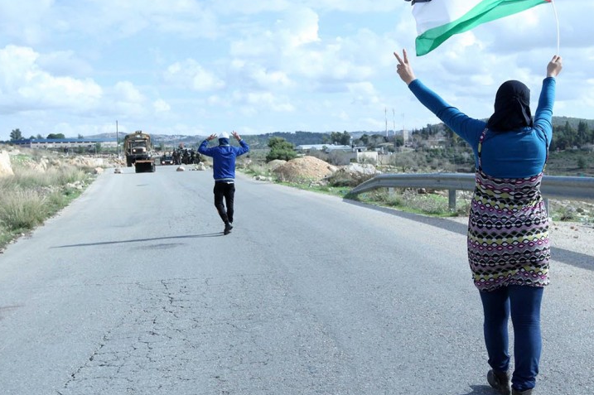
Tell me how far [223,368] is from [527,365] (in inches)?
89.2

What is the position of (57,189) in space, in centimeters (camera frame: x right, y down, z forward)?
(-1039, -37, 3125)

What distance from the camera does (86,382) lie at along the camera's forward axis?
5.24 metres

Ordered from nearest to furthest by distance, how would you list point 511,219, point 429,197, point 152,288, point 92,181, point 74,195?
point 511,219, point 152,288, point 429,197, point 74,195, point 92,181

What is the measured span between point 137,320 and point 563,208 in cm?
1373

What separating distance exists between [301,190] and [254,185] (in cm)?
371

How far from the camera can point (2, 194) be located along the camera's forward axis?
1875 cm

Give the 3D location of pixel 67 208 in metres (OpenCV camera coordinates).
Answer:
(-7.14, 0.33, 22.43)

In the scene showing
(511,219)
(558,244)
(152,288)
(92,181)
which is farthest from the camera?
(92,181)

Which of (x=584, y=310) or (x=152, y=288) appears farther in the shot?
(x=152, y=288)

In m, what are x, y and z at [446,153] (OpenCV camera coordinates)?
(9.88, -2.91, 47.06)

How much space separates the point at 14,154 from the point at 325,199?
44016 mm

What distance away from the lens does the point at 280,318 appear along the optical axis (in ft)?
22.3

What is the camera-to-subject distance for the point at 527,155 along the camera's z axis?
430cm

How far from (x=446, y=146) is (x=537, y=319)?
44.4m

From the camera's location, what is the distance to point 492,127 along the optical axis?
4375 millimetres

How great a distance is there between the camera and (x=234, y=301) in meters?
7.55

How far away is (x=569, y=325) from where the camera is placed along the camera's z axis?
6.19 m

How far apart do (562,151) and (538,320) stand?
27.4m

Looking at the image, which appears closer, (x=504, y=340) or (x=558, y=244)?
(x=504, y=340)

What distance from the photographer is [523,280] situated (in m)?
4.31

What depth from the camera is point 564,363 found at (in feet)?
17.1

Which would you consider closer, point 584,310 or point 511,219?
point 511,219
